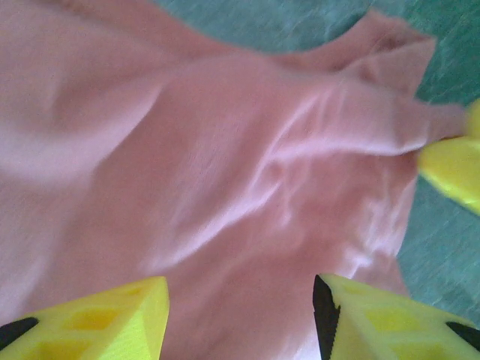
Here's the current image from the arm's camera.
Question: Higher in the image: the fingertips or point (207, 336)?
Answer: the fingertips

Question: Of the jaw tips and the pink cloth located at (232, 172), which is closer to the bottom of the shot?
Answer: the jaw tips

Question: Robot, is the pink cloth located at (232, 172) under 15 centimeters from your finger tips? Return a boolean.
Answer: true

